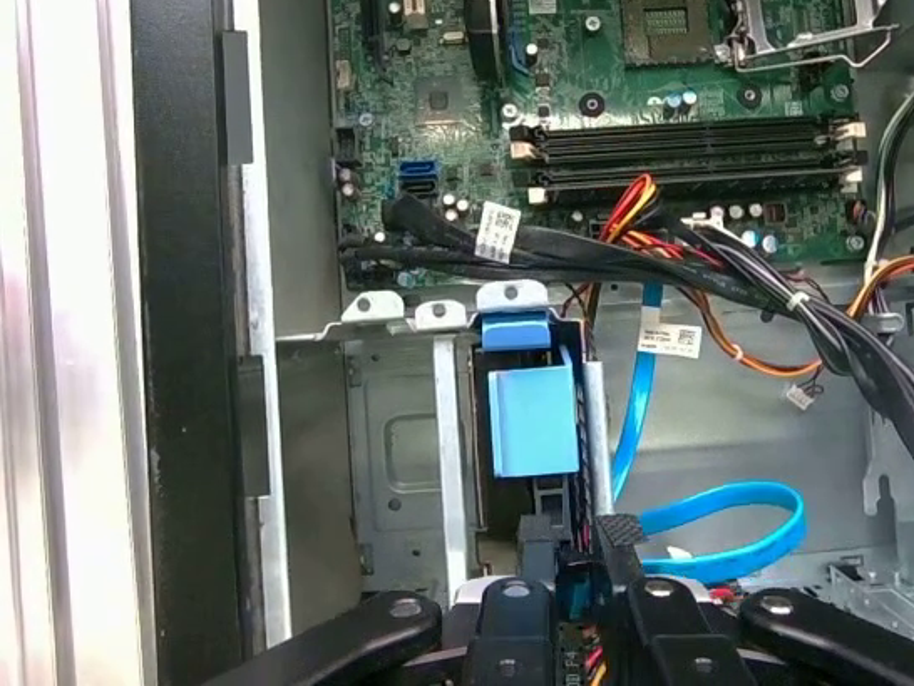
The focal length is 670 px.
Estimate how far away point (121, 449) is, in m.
0.313
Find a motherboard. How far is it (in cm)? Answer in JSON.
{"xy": [533, 49], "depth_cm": 30.0}
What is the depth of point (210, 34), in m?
0.149
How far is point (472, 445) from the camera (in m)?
0.167
